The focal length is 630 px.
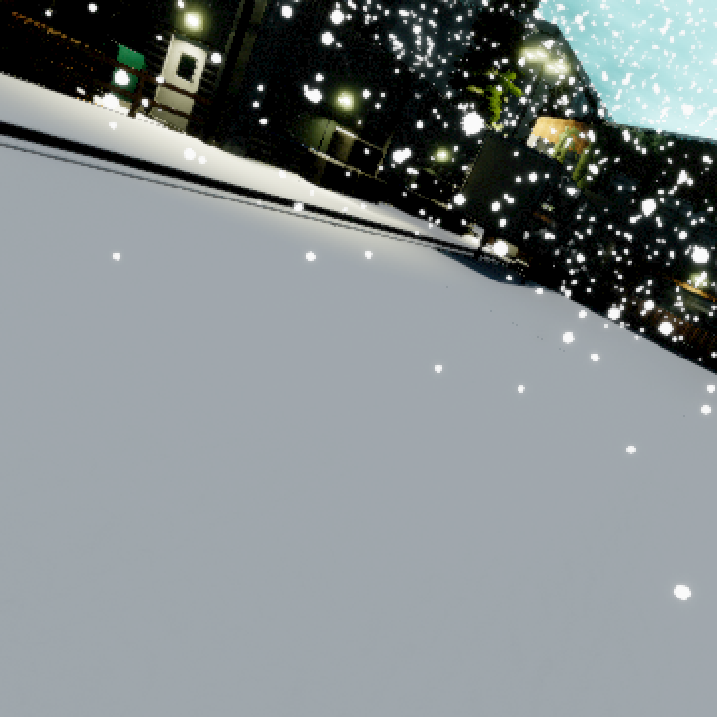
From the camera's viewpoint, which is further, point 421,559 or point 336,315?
point 336,315

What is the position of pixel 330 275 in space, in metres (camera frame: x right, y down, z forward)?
(-0.38, -1.39, 11.07)

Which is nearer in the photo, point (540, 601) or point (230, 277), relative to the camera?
point (540, 601)

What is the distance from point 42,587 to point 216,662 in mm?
794

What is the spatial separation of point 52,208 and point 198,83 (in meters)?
13.5

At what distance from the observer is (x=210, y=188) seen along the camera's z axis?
45.0 feet

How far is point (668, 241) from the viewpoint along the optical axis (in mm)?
31221

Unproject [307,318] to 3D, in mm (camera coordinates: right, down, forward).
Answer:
(-572, -472, 8090)

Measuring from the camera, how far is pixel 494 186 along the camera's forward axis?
20.7 metres

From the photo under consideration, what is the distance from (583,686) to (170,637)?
225 cm

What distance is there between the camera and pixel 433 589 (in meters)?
3.79

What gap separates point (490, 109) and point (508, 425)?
98.8 ft

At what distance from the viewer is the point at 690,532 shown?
6.28 meters

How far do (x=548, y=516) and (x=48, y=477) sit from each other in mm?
3772

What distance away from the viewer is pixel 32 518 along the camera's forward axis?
3.26m

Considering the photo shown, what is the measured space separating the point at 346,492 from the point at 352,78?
20.8m

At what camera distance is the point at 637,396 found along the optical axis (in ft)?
40.4

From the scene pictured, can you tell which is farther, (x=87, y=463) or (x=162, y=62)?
(x=162, y=62)

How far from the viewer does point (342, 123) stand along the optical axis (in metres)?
23.4

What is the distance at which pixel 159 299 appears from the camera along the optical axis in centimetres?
672

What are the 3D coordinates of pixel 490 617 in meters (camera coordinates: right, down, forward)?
(0.82, 1.59, 3.72)

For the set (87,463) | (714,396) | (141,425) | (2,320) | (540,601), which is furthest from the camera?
(714,396)

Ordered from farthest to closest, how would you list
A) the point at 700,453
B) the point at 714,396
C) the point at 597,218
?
the point at 597,218, the point at 714,396, the point at 700,453
